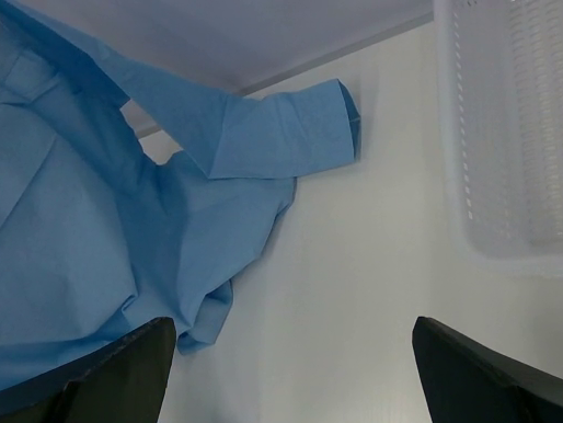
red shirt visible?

no

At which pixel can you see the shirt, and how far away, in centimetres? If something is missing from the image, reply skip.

(52, 219), 42 cm

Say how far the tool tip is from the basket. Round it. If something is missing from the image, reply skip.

37 cm

